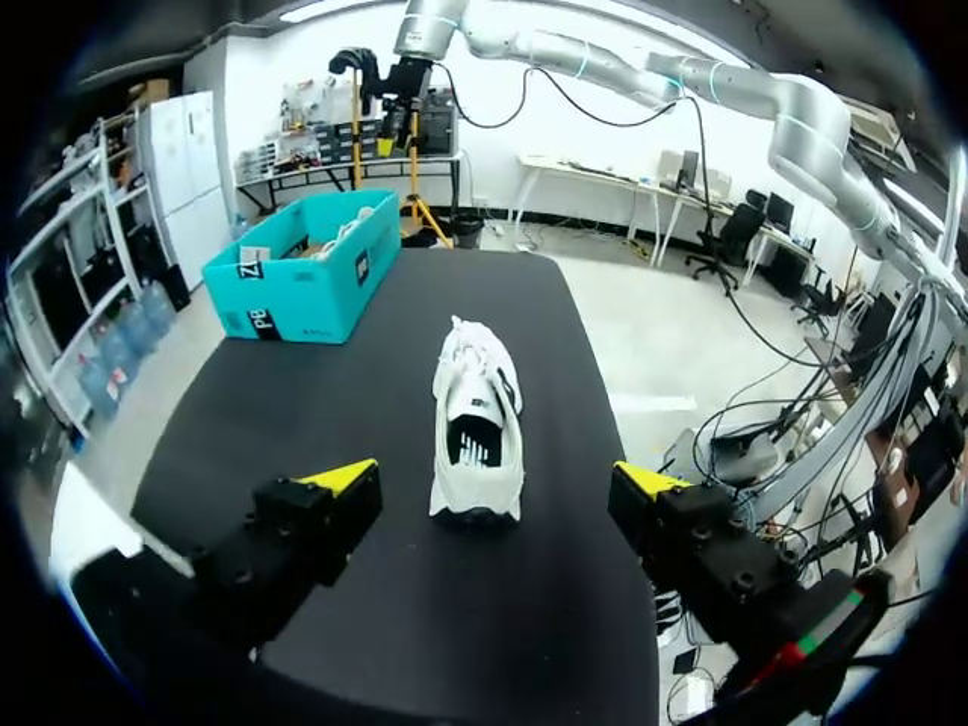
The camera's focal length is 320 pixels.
Looking at the teal shoebox and the shoe, the one further back is the teal shoebox.
To fit around the shoe, the fingers should spread 79 millimetres.
